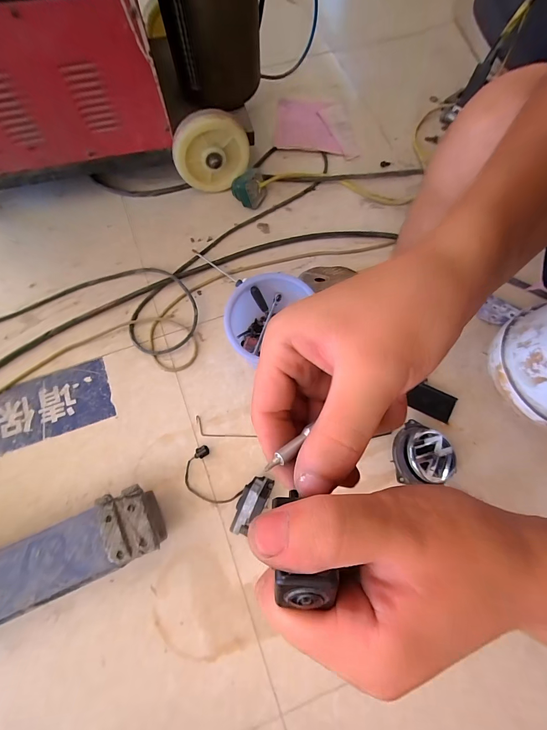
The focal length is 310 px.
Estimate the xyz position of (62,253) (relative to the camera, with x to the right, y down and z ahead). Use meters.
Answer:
(-0.570, -0.299, 0.858)

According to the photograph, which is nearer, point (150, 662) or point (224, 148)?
point (150, 662)

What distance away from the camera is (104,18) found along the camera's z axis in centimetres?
55.5

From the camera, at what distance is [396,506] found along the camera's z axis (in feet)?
0.374

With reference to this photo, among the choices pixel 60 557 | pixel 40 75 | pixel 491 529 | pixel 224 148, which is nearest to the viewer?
pixel 491 529

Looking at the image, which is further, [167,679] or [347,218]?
[347,218]

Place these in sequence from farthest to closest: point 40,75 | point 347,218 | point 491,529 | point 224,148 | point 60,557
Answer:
point 347,218 > point 224,148 > point 40,75 > point 60,557 > point 491,529

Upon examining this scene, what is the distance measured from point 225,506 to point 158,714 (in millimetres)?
376

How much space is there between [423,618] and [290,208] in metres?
0.950

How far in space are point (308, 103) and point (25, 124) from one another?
31.74 inches

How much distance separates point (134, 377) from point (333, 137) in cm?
92.1

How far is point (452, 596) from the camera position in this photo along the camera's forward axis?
0.345 feet

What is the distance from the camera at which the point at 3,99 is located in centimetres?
63.4

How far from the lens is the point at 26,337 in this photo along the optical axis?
77.3cm

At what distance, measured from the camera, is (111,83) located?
64.8cm

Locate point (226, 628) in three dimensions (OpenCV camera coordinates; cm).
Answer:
(-9.2, 51.5, 59.8)

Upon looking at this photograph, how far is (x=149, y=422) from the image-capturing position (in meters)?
0.713

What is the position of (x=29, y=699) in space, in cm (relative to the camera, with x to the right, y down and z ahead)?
(-44.5, 61.0, 55.4)

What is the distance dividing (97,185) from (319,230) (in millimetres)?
633

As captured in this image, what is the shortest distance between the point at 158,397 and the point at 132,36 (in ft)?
2.291

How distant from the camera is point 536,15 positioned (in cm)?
79.0

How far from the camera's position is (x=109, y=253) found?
2.777ft

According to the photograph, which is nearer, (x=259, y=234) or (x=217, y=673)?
(x=217, y=673)
